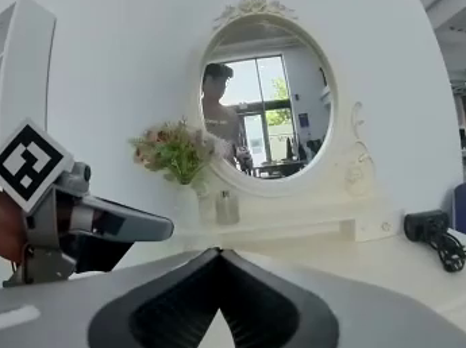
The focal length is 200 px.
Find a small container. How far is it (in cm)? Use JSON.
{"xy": [227, 200], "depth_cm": 57.1}
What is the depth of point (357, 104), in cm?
59.5
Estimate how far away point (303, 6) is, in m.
0.61
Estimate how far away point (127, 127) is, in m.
0.71
